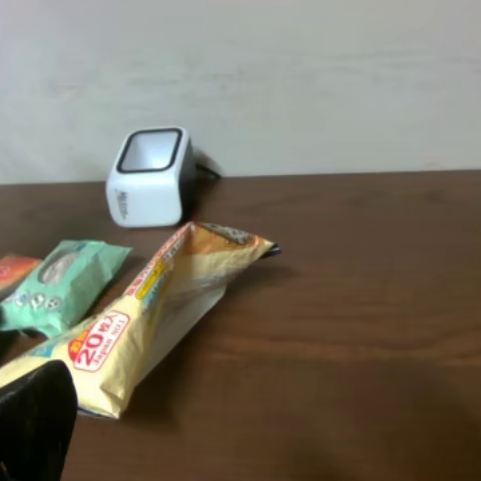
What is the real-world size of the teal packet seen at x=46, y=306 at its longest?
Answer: 10.3cm
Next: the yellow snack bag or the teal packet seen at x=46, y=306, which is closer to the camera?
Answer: the yellow snack bag
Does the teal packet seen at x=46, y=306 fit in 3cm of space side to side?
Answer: no
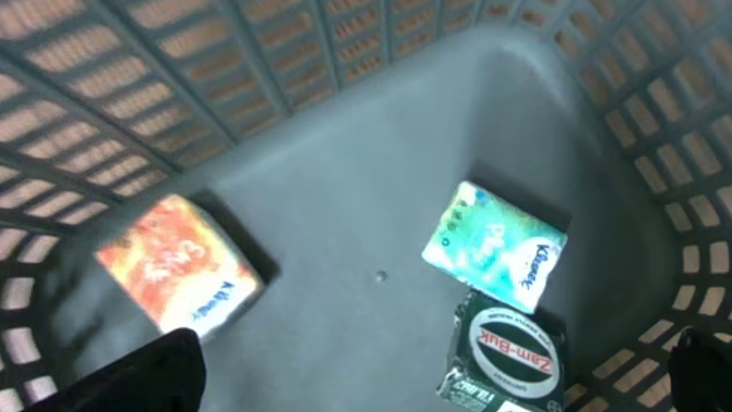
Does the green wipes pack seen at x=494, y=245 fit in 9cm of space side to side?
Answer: yes
